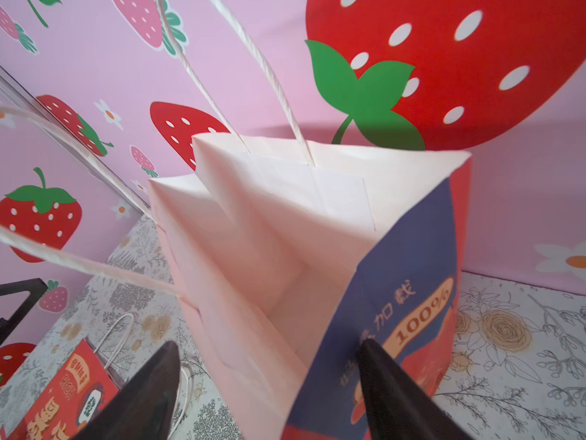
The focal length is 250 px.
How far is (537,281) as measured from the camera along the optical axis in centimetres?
29.3

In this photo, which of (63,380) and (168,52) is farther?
(63,380)

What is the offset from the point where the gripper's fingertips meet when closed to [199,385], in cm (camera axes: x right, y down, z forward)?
(-13.0, 17.9, 26.0)

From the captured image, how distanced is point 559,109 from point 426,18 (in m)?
0.10

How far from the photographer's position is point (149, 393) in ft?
0.23

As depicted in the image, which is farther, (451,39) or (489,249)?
(489,249)

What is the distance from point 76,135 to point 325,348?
0.81m

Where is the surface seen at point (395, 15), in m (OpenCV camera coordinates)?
(0.066, -0.125, 0.167)

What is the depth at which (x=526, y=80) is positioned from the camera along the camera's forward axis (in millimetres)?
169

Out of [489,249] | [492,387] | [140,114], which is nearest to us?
[492,387]

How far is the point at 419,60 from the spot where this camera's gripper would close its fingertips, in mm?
201

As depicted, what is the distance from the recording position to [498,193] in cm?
23.6

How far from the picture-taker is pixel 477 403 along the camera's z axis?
256mm

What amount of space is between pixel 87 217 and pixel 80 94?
0.37 metres

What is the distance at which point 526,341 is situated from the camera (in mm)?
272

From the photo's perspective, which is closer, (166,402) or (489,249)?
(166,402)

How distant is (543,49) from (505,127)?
0.161 feet

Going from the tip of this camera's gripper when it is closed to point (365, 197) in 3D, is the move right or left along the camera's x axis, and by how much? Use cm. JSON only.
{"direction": "right", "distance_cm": 5.8}

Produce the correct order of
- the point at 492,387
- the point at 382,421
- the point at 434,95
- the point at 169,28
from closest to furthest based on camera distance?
the point at 382,421 → the point at 434,95 → the point at 169,28 → the point at 492,387

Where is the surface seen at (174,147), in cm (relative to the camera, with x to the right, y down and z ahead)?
(-21.6, -12.3, 42.5)

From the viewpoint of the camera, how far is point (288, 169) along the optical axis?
0.21m

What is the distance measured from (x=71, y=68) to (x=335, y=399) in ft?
1.87

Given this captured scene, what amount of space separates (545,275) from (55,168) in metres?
0.95

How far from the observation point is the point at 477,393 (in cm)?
26.0

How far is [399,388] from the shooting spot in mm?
69

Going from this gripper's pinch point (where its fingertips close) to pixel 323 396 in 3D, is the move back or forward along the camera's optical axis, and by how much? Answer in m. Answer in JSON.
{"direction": "back", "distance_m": 0.019}

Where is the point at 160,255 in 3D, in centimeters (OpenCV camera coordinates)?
(-33.0, 8.1, 58.1)
